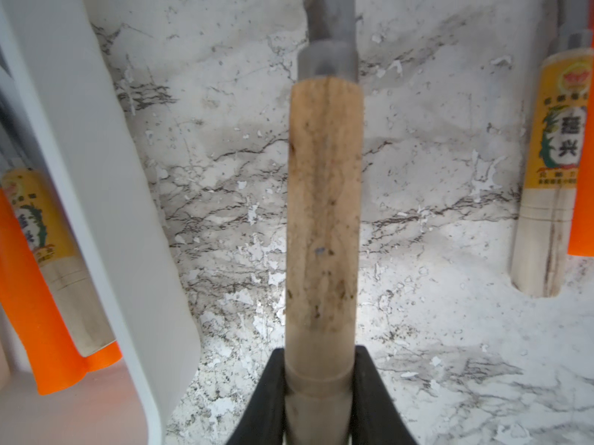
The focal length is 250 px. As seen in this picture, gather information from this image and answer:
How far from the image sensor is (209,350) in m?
0.214

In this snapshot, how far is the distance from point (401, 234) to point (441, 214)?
0.029 m

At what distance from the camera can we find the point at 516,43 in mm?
138

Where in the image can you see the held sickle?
[323, 215]

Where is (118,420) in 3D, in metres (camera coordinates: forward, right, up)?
(0.193, -0.130, -0.136)

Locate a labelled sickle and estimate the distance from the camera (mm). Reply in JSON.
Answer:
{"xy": [554, 154], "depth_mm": 127}

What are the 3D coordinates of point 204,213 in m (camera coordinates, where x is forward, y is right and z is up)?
(0.193, -0.069, 0.006)

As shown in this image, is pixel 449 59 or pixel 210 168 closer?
pixel 449 59

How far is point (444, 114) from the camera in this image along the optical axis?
0.497 feet

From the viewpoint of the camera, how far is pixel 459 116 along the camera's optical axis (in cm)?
15.0

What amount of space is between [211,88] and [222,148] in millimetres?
38

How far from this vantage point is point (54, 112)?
0.121 meters

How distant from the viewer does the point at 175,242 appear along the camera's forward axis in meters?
0.201

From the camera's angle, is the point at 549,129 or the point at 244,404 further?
the point at 244,404

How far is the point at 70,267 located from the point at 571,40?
32.1 cm

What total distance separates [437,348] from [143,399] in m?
0.189

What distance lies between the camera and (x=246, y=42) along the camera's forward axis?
16.5 cm

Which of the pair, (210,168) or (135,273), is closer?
(135,273)

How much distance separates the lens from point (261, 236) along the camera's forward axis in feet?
0.616
